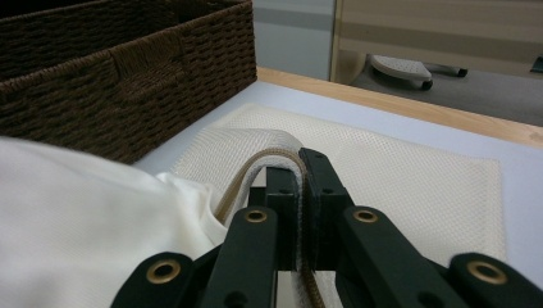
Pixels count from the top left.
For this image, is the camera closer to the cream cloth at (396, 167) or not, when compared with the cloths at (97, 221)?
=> no
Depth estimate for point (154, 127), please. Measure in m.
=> Looks like 0.319 m.
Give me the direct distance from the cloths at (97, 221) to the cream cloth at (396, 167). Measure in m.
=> About 0.265 m, straight-line.
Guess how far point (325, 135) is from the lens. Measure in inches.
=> Point (325, 135) sits about 13.0 in away.
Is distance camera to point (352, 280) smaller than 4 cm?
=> no
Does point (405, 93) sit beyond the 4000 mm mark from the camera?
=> no
